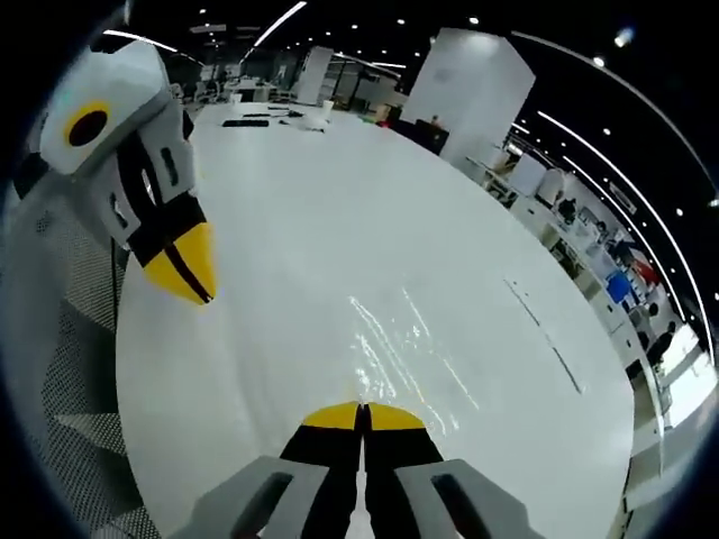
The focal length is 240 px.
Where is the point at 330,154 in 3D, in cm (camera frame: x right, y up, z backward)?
(-7.7, 34.7, -54.8)

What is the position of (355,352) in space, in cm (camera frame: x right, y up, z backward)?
(-0.4, -5.9, -21.1)

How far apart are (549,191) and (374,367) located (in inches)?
162.28

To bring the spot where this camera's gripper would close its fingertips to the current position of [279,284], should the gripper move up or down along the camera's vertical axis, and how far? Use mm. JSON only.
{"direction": "up", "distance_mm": 58}

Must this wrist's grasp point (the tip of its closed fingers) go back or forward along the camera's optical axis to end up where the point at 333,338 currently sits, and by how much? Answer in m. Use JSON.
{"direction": "forward", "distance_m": 0.085}

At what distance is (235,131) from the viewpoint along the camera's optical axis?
1.721 feet

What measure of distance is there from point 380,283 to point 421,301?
56mm

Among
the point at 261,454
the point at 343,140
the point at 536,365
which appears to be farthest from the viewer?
the point at 343,140

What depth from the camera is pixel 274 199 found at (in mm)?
330

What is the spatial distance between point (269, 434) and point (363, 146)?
0.824 meters

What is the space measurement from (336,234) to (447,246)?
208 mm

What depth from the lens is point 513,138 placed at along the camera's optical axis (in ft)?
12.622

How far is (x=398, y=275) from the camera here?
30.1cm

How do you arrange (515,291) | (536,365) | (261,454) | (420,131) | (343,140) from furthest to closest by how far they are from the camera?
1. (420,131)
2. (343,140)
3. (515,291)
4. (536,365)
5. (261,454)

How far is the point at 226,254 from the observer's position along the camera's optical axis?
23.2cm

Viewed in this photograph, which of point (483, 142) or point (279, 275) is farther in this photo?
point (483, 142)

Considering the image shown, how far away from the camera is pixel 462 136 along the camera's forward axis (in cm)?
191.7

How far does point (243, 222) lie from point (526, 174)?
239.5 centimetres

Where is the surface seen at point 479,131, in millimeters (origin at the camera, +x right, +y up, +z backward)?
(1283, 1678, -1922)

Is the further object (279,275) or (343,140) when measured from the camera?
(343,140)

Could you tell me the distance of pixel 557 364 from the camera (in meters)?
0.299

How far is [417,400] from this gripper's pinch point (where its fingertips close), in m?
0.092

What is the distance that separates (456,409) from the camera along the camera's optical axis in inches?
7.82

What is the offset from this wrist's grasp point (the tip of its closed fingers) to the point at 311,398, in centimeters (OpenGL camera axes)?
(-4.9, -3.2, -4.2)

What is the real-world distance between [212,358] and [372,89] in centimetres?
616.4

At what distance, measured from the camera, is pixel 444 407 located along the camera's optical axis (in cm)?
19.7

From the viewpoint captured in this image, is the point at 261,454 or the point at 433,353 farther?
the point at 433,353
